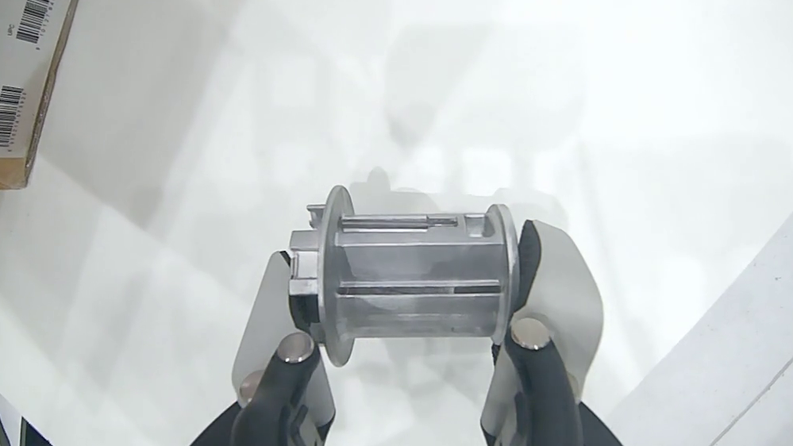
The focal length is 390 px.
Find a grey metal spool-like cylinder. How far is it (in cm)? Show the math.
Pixel: (436, 275)
Endpoints: (291, 274), (518, 278)
Size in the image = sqrt((518 - 291)^2 + (278 - 274)^2) = 227 px
Actual size ≈ 6.1 cm
Depth = focal length * actual size / size in the image = 390 * 6.1 / 227 = 10.5 cm
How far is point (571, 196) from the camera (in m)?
0.136
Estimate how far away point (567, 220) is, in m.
0.138
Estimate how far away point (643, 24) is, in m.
0.119
